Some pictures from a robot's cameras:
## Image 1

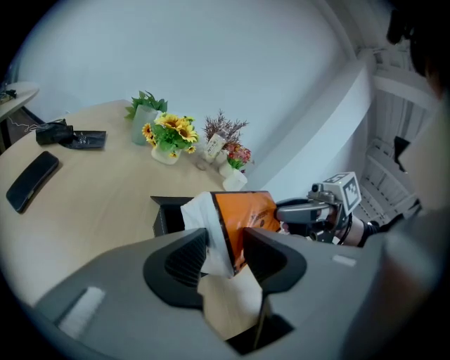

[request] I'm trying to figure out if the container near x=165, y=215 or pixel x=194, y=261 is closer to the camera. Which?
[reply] Pixel x=194, y=261
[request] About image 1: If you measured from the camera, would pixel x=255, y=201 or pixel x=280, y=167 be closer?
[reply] Pixel x=255, y=201
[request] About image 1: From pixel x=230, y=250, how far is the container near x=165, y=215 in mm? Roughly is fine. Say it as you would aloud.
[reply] One hundred twenty-seven millimetres
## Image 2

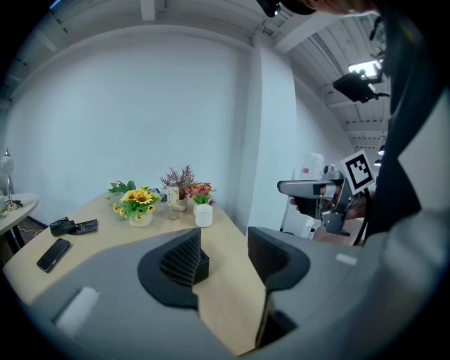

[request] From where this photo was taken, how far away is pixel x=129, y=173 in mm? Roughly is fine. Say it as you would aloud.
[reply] Seven hundred seventy-three millimetres
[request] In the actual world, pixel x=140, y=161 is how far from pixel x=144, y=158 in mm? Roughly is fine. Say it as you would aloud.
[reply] Fifty-three millimetres
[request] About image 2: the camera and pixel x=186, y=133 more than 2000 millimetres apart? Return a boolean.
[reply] False
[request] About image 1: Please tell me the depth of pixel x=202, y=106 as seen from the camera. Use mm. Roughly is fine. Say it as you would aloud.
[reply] Six hundred ninety-three millimetres
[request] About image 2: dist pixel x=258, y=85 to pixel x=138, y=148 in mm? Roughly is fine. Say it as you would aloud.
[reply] One thousand three hundred twenty-seven millimetres
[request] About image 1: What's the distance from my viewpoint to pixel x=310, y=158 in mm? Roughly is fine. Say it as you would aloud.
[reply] Eight hundred sixteen millimetres
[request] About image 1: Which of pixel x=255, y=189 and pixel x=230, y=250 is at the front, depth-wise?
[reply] Pixel x=230, y=250
